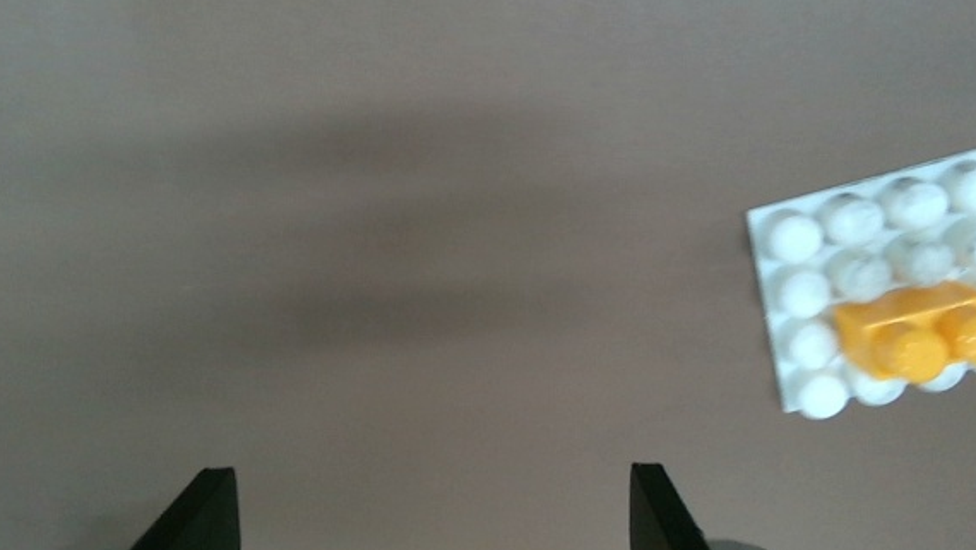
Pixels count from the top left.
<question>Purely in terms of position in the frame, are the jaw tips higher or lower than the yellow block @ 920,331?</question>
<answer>lower</answer>
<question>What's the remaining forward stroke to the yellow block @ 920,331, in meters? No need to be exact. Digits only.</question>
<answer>0.15</answer>
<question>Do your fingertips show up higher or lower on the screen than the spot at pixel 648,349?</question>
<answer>lower</answer>
